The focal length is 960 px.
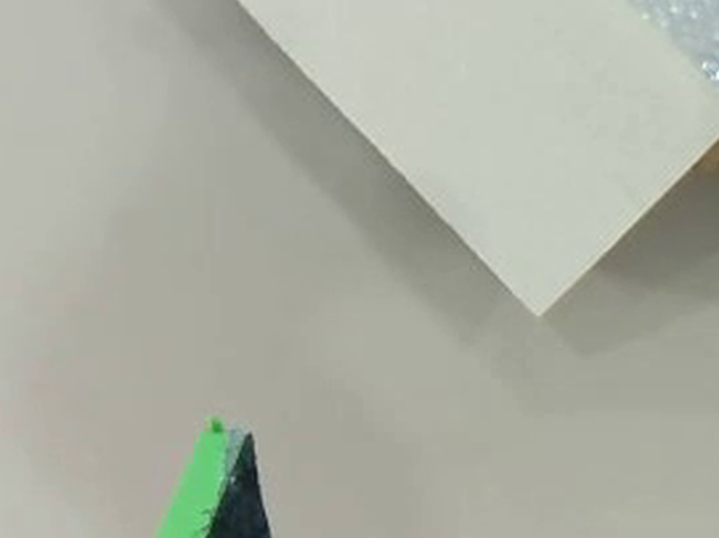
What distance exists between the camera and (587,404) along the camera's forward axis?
0.455m

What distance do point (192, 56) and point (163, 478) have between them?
0.221 metres

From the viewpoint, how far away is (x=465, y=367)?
46.5cm

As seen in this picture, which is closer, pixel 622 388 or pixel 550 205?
pixel 550 205

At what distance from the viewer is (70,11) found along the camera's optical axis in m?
0.518

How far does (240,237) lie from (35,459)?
0.165m

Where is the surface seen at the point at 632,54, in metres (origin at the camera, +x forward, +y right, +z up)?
(0.372, 0.110, 0.087)

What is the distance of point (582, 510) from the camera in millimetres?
449

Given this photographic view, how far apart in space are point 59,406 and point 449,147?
0.810 ft

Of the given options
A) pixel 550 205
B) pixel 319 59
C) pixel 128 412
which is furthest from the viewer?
pixel 128 412

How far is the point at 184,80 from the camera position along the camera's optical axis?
50.2 centimetres

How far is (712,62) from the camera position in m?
0.447

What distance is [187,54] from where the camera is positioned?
1.654 feet

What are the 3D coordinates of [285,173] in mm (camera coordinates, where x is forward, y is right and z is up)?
(489, -38, 48)

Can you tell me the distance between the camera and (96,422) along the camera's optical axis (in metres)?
0.489

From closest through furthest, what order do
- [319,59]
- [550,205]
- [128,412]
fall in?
[550,205] < [319,59] < [128,412]

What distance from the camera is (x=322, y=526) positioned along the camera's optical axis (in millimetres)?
467

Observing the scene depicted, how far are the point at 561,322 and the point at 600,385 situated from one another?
1.45 inches

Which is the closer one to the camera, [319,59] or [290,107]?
[319,59]

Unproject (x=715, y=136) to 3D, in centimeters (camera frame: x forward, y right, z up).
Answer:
(36.3, 14.1, 5.2)

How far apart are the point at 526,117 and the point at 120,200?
0.731ft

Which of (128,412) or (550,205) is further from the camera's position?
(128,412)

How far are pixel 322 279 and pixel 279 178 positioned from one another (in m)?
0.056
